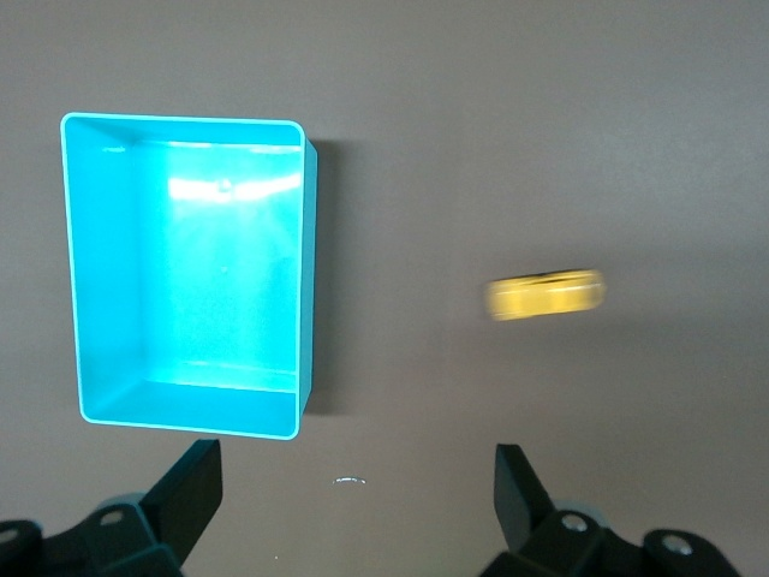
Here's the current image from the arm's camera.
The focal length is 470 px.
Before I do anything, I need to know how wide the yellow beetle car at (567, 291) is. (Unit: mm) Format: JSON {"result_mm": 46}
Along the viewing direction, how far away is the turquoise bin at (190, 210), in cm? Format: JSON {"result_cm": 55.6}
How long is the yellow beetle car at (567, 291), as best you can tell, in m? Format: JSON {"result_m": 0.138}
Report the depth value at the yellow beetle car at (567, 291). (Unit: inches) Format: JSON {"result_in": 21.0}
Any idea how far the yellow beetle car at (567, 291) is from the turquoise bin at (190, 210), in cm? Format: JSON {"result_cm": 45.4}
